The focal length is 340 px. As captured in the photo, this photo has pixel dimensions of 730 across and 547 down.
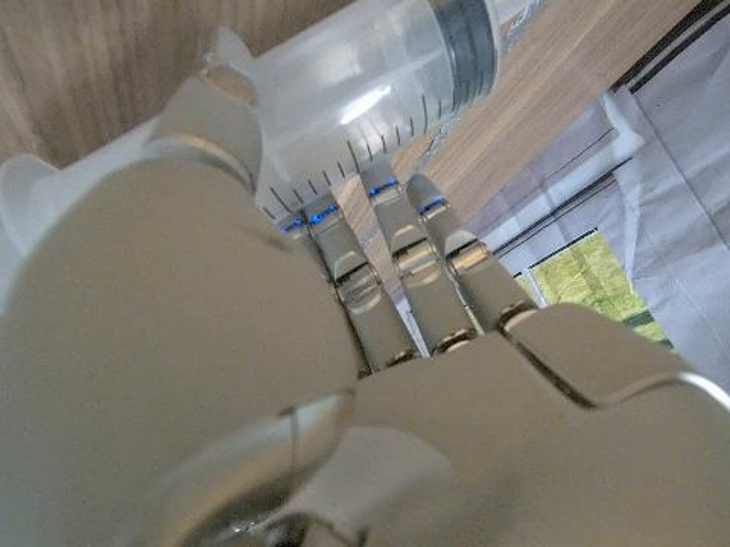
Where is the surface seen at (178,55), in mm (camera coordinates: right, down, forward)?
(-76, -83, 151)

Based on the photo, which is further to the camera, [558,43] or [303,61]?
[558,43]

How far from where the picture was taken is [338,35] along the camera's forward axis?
0.371 feet

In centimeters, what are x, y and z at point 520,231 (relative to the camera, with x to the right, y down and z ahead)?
(25.2, -6.2, 52.8)

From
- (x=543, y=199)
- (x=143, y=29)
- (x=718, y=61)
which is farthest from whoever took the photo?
(x=543, y=199)

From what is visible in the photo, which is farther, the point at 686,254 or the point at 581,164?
the point at 581,164

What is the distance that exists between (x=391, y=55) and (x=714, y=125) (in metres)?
0.43

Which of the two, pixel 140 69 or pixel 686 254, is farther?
pixel 686 254

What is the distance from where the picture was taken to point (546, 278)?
1.666 feet

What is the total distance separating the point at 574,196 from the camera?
1.489 ft

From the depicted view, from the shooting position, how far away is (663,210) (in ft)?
1.23

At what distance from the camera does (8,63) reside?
13.0cm

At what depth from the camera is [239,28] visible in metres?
0.15

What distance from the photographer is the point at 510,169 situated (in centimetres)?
47.5

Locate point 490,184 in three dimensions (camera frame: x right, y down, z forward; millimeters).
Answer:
(187, -121, 491)

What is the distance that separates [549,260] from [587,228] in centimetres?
6.9

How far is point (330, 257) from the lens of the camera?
13.5 centimetres

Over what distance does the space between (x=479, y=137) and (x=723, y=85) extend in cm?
25.2

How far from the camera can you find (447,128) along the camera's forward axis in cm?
29.3

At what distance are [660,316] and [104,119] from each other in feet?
1.82

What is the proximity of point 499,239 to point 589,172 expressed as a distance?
163mm

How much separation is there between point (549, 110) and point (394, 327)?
1.228 ft

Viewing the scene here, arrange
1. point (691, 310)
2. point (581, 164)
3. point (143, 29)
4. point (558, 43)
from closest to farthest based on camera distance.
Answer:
point (143, 29) < point (558, 43) < point (691, 310) < point (581, 164)
